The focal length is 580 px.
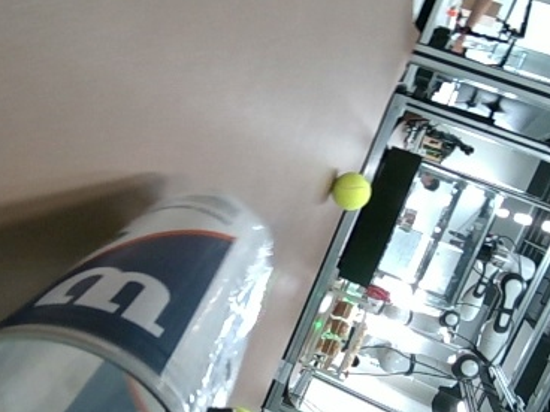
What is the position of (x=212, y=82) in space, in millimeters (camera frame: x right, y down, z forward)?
(-36, -70, 336)

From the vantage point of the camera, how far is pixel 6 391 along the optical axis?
16.7 centimetres

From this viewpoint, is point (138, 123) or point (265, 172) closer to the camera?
point (138, 123)

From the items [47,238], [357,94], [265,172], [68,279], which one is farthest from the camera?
[357,94]

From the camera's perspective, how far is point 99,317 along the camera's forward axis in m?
0.142

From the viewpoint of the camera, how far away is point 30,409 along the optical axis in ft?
0.570

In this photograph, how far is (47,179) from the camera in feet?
0.699

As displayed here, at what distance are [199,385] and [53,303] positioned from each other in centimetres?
4.4

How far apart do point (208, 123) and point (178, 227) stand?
161mm

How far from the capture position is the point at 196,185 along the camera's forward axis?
0.377 metres

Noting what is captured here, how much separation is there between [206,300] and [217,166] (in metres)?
0.238

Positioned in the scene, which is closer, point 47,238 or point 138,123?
point 47,238

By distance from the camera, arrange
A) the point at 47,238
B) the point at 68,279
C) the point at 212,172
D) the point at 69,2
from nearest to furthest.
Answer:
1. the point at 68,279
2. the point at 69,2
3. the point at 47,238
4. the point at 212,172

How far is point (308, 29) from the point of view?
48.9 cm

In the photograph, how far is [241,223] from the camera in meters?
0.234

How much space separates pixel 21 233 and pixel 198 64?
13.8 cm

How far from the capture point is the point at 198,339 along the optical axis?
0.155m

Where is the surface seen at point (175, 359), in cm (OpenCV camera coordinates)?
(-2.5, 3.9, 14.2)

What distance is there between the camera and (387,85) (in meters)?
1.282

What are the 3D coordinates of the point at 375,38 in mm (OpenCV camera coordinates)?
(143, -240, 858)

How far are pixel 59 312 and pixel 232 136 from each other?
0.278 meters

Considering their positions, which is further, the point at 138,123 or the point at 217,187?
the point at 217,187

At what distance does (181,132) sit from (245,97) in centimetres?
9.6
